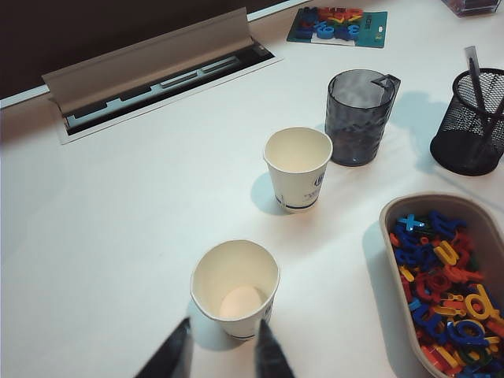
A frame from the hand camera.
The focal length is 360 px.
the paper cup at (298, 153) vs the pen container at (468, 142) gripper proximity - The paper cup
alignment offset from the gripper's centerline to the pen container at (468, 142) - Right: 25.4 cm; down: 7.8 cm
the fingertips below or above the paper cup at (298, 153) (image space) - Below
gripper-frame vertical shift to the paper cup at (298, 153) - Down: 8.7 cm
